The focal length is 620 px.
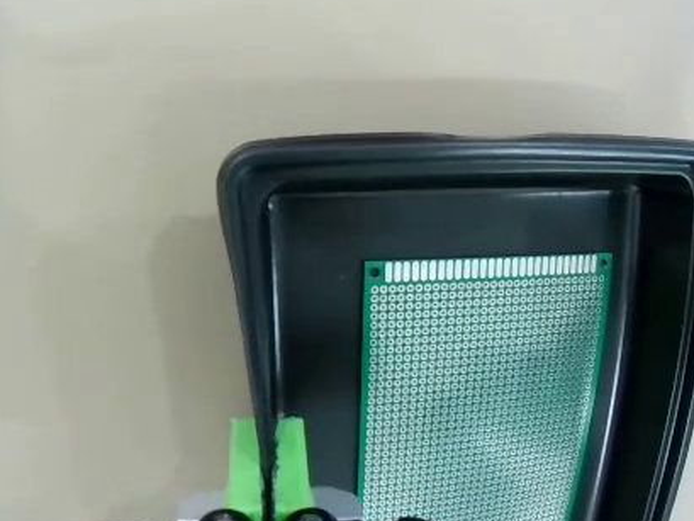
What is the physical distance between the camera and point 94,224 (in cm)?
14.6

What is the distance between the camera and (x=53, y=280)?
146 mm

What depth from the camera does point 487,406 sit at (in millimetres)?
181

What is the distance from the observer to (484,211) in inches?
6.58

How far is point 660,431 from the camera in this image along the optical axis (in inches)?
6.81

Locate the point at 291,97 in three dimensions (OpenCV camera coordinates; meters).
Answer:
(-0.014, -0.041, 0.151)

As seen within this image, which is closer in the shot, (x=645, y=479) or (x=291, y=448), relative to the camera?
(x=291, y=448)

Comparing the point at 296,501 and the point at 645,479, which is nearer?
the point at 296,501

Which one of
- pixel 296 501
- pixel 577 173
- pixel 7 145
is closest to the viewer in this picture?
pixel 296 501

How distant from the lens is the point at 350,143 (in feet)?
0.401

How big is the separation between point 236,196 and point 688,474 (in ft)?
0.699

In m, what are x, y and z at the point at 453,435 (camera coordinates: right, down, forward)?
(0.033, 0.053, 0.180)

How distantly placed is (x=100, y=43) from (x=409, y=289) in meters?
0.104

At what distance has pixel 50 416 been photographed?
15.3 cm

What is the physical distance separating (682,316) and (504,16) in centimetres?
10.1

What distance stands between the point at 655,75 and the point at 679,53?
0.047ft

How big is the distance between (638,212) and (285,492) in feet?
0.441

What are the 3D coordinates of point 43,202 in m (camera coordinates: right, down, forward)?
(-0.077, -0.015, 0.142)

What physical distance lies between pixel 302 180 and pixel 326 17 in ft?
0.162

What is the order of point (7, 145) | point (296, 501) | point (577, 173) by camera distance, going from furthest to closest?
point (577, 173) → point (7, 145) → point (296, 501)

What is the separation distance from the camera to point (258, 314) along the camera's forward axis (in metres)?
0.126

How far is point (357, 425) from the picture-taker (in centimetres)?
17.2

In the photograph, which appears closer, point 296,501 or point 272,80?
point 296,501
